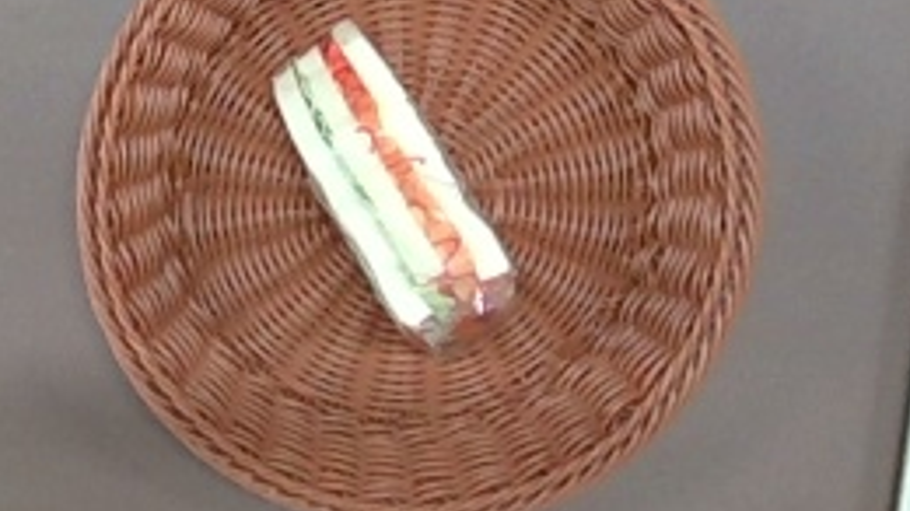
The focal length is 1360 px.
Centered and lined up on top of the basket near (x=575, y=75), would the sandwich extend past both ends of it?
no
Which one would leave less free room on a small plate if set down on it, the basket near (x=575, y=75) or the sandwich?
the basket
